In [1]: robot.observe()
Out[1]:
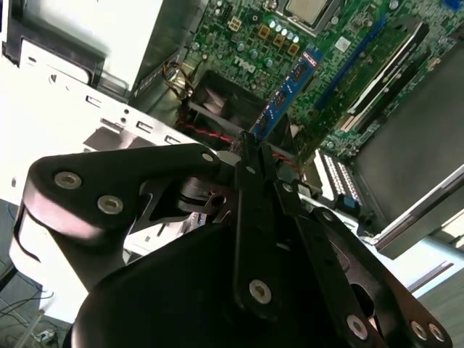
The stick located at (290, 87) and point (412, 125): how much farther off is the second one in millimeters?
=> 148 millimeters.
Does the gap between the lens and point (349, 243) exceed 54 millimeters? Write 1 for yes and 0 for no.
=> 1
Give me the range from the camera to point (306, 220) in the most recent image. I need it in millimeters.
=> 103 millimeters.
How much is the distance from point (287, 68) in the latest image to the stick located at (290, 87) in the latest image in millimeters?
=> 184 millimeters.
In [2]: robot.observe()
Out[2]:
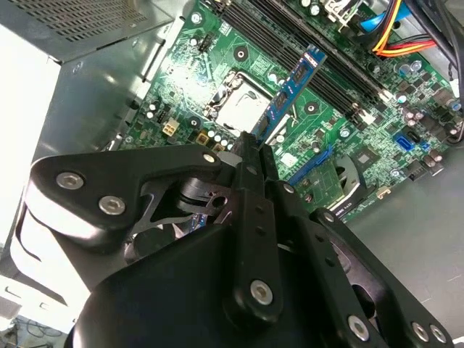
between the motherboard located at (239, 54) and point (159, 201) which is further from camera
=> The motherboard located at (239, 54).
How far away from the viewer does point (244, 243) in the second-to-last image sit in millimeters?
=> 78 millimeters.
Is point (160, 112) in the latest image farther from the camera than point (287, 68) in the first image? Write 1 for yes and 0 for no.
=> 0
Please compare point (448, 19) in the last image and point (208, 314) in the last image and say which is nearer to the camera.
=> Point (208, 314) in the last image.
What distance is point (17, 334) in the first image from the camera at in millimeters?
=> 2414 millimeters.
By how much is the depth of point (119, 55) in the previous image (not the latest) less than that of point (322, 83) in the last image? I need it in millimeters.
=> 42 millimeters.
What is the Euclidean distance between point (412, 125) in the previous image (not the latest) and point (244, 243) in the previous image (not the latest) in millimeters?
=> 301 millimeters.
